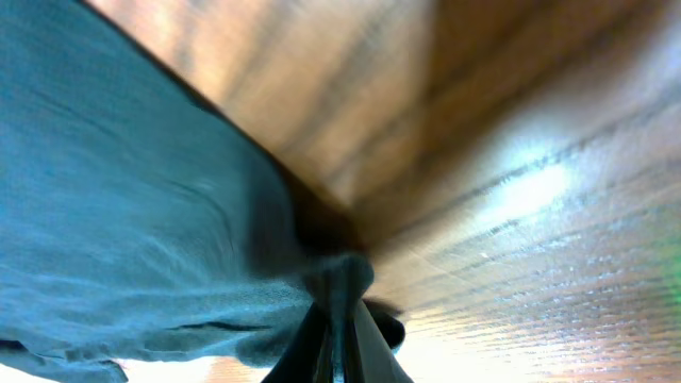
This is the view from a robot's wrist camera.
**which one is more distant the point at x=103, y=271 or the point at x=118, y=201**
The point at x=103, y=271

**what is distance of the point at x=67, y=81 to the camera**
61 millimeters

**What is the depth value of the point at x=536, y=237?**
64 millimeters

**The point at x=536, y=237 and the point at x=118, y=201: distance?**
99 millimeters

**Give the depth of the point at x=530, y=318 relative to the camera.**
87 millimeters

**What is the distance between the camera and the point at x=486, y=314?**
91 millimeters

